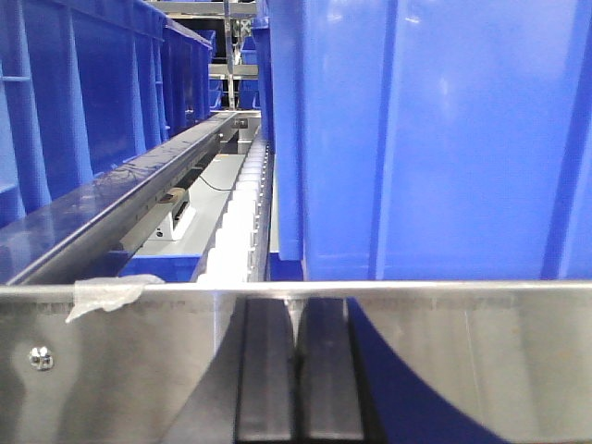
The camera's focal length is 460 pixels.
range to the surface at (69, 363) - 18.5 cm
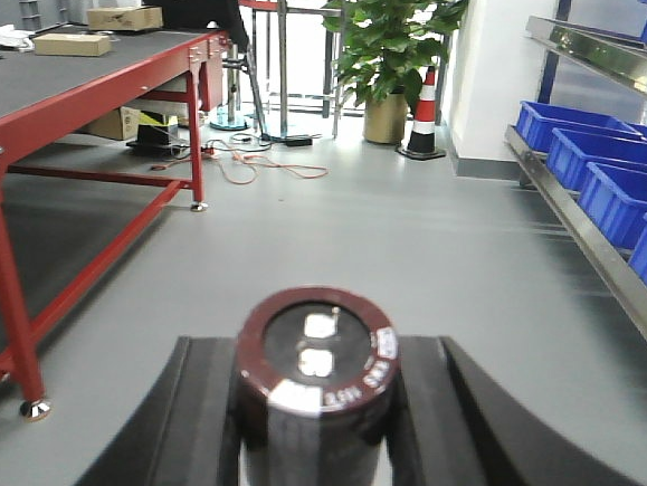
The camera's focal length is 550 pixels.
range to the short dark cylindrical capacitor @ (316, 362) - 9.6 cm
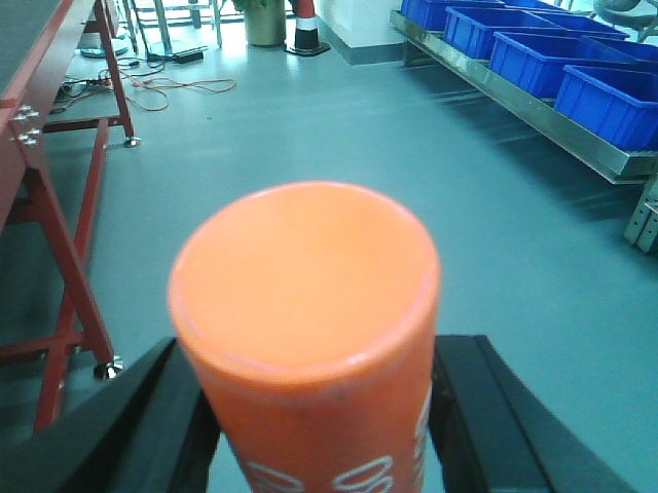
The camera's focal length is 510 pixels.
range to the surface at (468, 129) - 271.0 cm
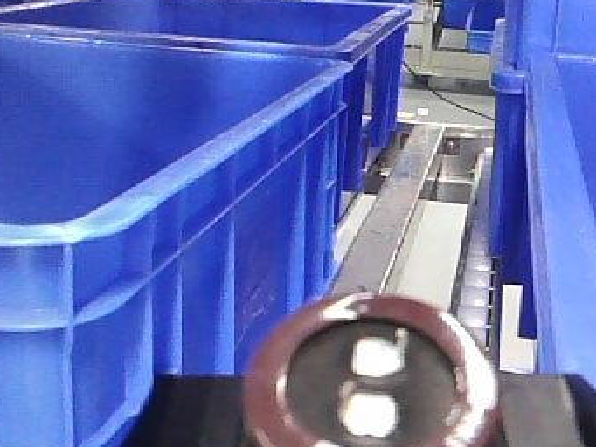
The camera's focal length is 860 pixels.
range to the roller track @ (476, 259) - 75.4 cm
